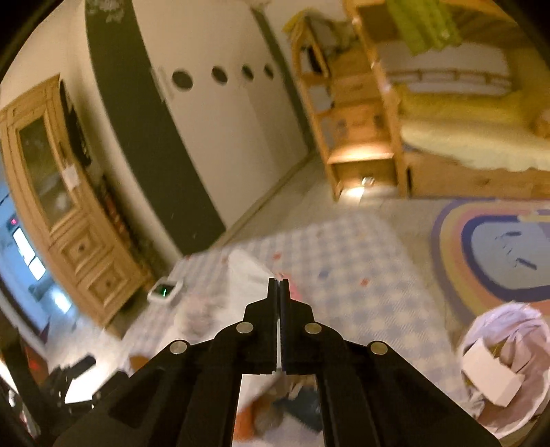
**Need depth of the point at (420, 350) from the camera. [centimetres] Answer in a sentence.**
The camera sees the point at (420, 350) at a depth of 14 cm.

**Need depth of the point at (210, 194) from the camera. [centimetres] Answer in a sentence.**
The camera sees the point at (210, 194) at a depth of 126 cm.

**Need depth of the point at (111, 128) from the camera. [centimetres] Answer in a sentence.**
The camera sees the point at (111, 128) at a depth of 69 cm.

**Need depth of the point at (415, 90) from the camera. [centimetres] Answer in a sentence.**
The camera sees the point at (415, 90) at a depth of 151 cm.

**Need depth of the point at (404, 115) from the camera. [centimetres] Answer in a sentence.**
The camera sees the point at (404, 115) at a depth of 125 cm.

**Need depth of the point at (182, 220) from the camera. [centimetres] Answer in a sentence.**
The camera sees the point at (182, 220) at a depth of 110 cm.

